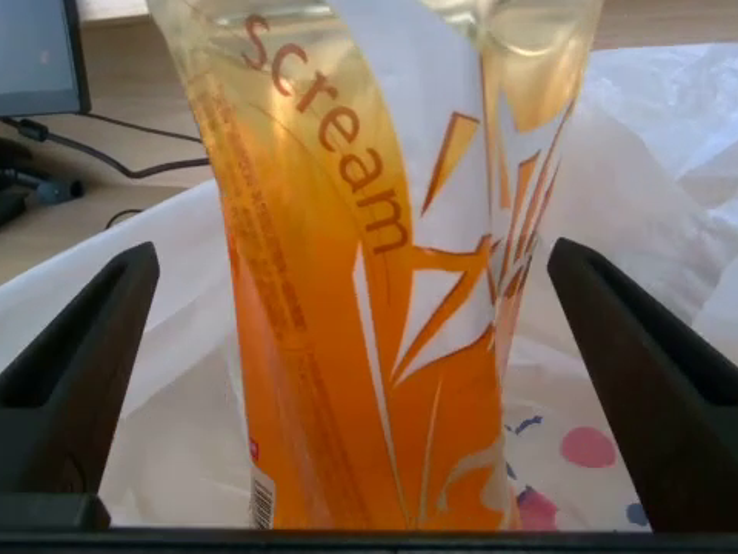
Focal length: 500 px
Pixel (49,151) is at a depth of 515 mm.
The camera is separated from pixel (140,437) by 185 mm.
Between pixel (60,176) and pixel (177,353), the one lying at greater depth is pixel (60,176).
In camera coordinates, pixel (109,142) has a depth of 485 mm.
